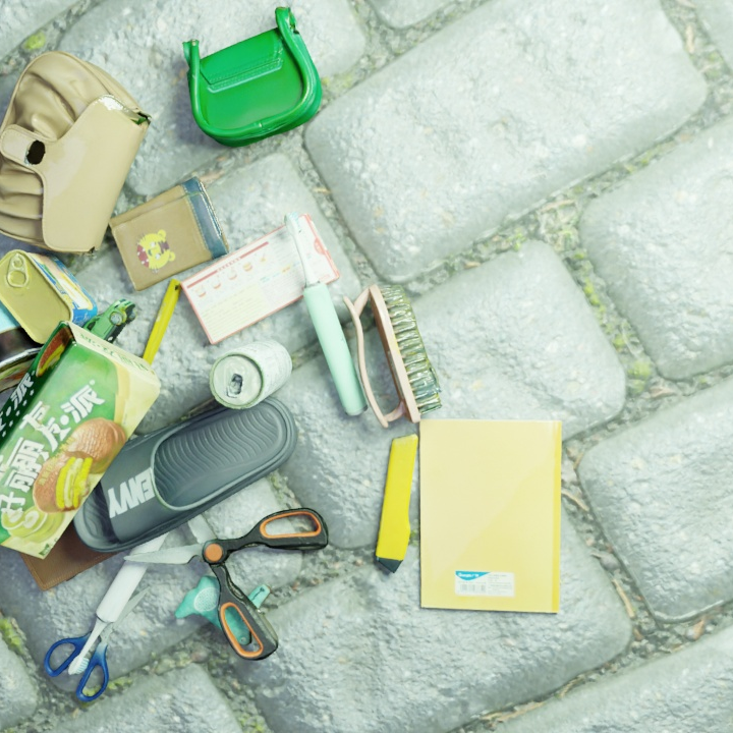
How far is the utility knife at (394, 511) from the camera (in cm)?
99.9
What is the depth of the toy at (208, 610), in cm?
104.9
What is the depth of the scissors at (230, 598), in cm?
102.8
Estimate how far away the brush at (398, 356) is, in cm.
95.8
